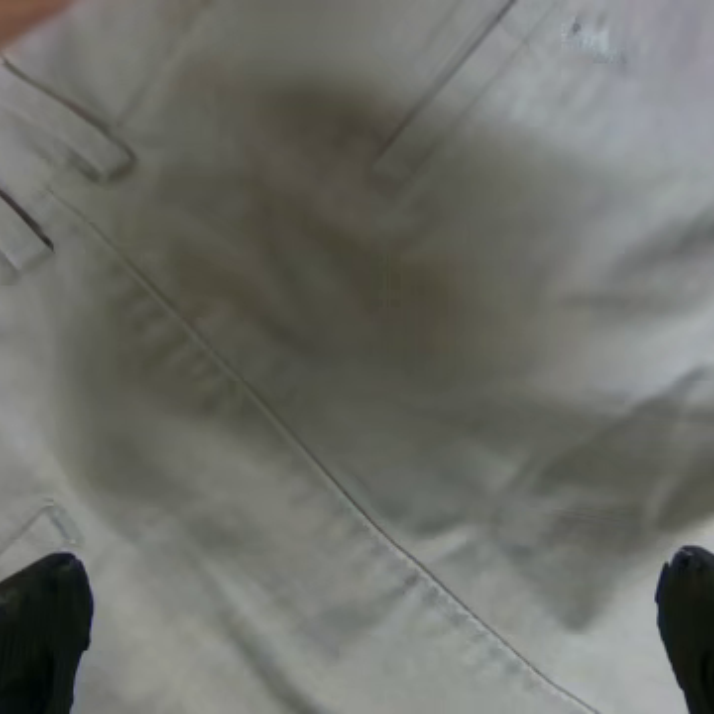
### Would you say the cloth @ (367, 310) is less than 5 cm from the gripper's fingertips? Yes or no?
no

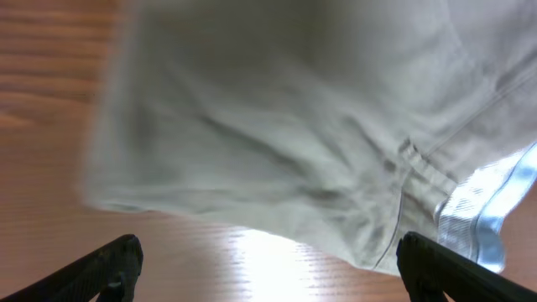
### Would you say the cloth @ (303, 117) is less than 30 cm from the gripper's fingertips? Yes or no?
yes

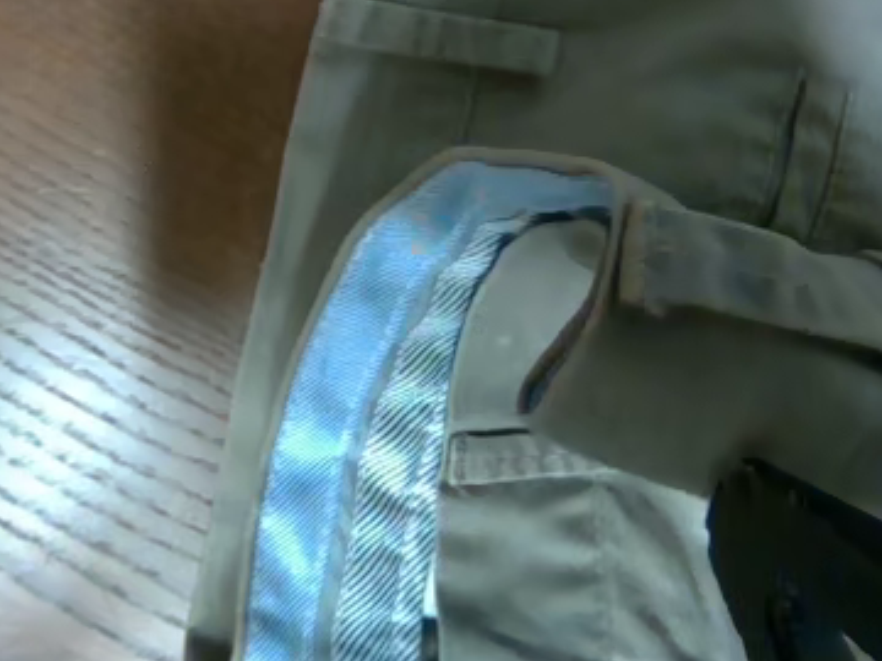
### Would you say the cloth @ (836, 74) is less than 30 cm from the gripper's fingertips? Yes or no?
yes

